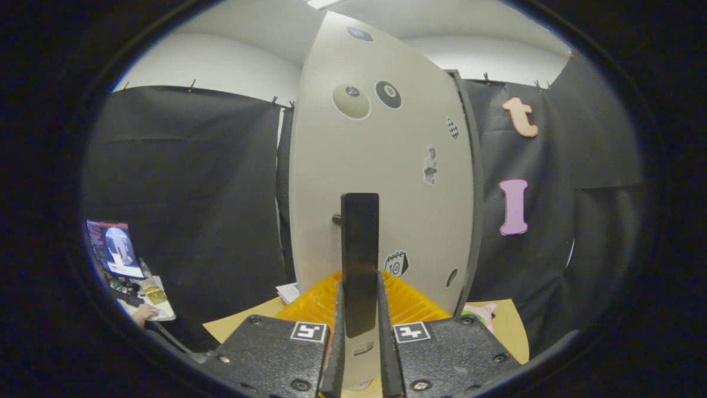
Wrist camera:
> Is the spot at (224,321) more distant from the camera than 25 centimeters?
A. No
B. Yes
B. Yes
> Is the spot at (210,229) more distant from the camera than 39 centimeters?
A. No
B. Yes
B. Yes
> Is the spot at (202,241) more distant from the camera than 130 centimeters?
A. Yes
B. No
B. No
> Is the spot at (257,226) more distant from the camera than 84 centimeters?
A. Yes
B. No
A. Yes
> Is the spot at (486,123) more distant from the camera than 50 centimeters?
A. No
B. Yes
B. Yes
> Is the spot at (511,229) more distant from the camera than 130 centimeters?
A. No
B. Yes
A. No
